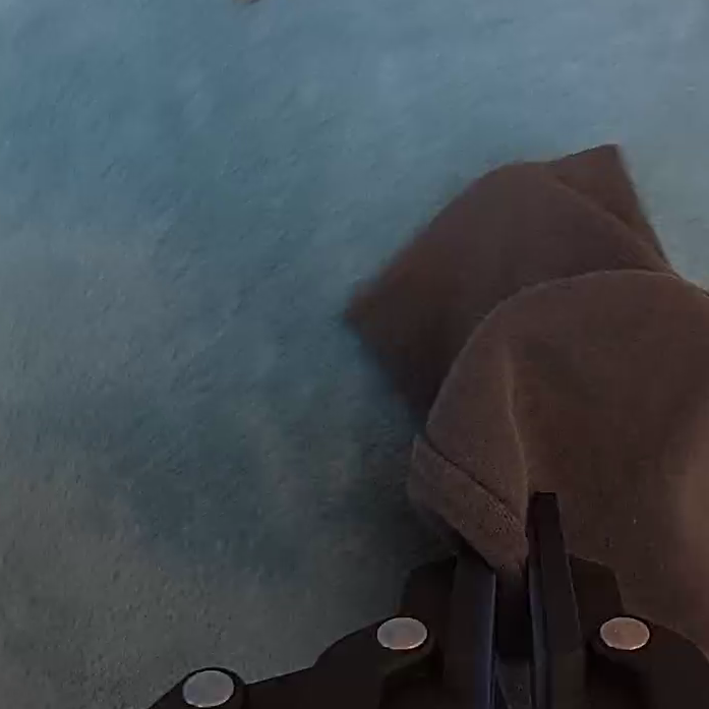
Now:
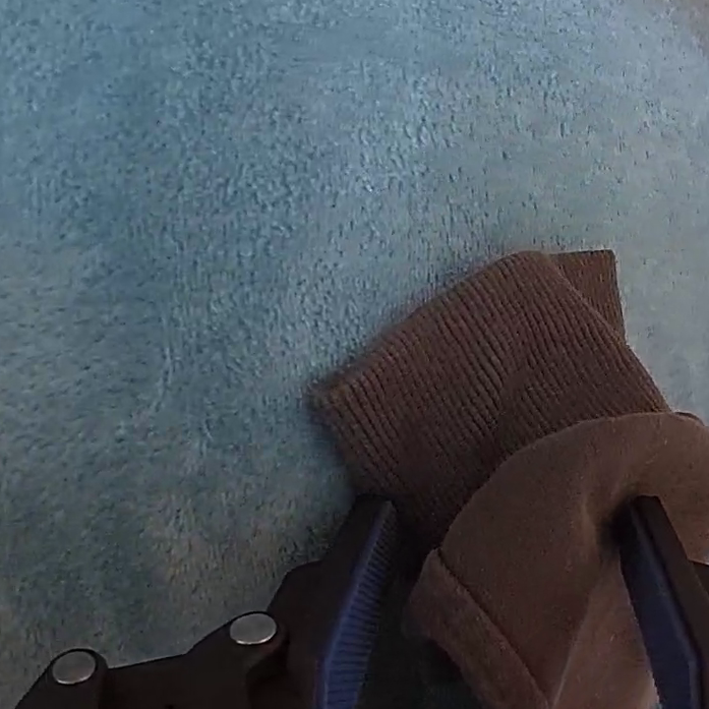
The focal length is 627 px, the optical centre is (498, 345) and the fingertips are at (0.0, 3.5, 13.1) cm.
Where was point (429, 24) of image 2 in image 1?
[387, 11]
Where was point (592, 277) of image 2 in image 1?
[589, 172]
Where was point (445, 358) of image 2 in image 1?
[458, 251]
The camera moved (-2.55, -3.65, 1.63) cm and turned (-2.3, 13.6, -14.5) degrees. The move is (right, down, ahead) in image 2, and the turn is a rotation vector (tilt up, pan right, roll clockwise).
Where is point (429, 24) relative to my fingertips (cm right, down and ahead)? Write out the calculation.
Match in image 1: (387, 11)
Lens distortion: noticeable, but triangulation still works here
With the camera's turn undone = (387, 11) rotated by (2.3, -13.6, 14.5) degrees = (322, -81)
Disparity in x = 322 - 429 = -107 px
Pixels from centre = 322 - 498 = -176 px
Depth = (focal length × move right - pixels from centre × move ahead) / disparity = (627 × (-2.55) - (-176) × 1.63) / (-107) = (-1598.85 - (-286.88)) / (-107) = -1311.97 / (-107) = 12.3 cm
Right of the camera ≈ -1.5 cm
Down from the camera ≈ -7.0 cm
From the fingertips = (right, down, depth) - fingertips = (-1.5, -7.0, 12.3) - (0.0, 3.5, 13.1) = (-1.5, -10.5, -0.8) cm
Would closing now pinch that exact spot? no
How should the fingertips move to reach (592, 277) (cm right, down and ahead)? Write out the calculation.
Match in image 1: (589, 172)
Lens distortion: small
With the camera's turn undone = (589, 172) rotated by (2.3, -13.6, 14.5) degrees = (485, 157)
Disparity in y = 157 - 277 = -120 px
Pixels from centre = 157 - 345 = -188 px
Depth = (focal length × move down - pixels from centre × move ahead) / disparity = (627 × (-3.65) - (-188) × 1.63) / (-120) = (-2288.55 - (-306.44)) / (-120) = -1982.11 / (-120) = 16.5 cm
Right of the camera = (x - centre x) × depth / focal length = (592 - 498) × 16.5 / 627 = 2.5 cm
Down from the camera = (y - centre y) × depth / focal length = (277 - 345) × 16.5 / 627 = -1.8 cm
From the fingertips = (right, down, depth) - fingertips = (2.5, -1.8, 16.5) - (0.0, 3.5, 13.1) = (2.5, -5.3, 3.4) cm
Would closing now pinch that exact spot? no
